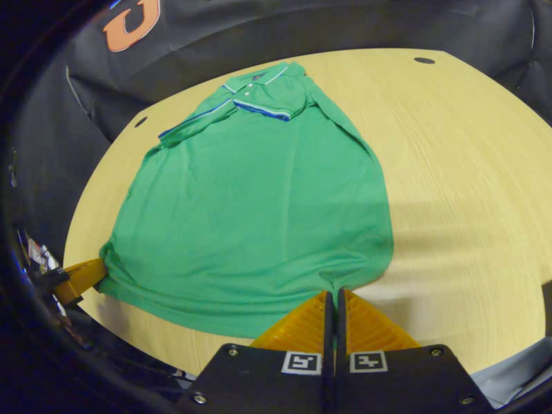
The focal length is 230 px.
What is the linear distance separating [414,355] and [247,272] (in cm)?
15.9

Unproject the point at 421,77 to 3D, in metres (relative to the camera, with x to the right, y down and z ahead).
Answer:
(0.260, -0.290, 0.286)

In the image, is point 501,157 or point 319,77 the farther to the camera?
point 319,77

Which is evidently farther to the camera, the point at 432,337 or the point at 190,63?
the point at 190,63

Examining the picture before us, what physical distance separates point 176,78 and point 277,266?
0.753 meters

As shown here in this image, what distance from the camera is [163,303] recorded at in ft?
0.666

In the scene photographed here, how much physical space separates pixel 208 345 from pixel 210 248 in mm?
114

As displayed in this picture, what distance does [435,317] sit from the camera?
0.382 ft

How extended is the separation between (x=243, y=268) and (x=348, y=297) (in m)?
0.105

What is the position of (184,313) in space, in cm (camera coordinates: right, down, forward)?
(-10.3, 12.1, 19.0)

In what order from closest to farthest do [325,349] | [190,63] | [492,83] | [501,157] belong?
[325,349] < [501,157] < [492,83] < [190,63]

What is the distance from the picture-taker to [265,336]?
93mm

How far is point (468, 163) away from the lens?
0.557 ft

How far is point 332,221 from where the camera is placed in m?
0.194

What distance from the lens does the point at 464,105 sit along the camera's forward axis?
21.6 cm

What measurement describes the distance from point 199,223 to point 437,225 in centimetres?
24.6

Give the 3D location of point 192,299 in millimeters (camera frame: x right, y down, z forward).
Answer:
(-91, 103, 196)

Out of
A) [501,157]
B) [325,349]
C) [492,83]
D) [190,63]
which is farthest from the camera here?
[190,63]

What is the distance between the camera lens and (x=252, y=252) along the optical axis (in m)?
0.204

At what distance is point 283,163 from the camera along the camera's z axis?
0.835 ft

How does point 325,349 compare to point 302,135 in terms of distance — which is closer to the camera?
point 325,349

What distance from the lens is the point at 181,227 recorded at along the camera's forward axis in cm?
25.2

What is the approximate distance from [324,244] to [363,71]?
409 millimetres
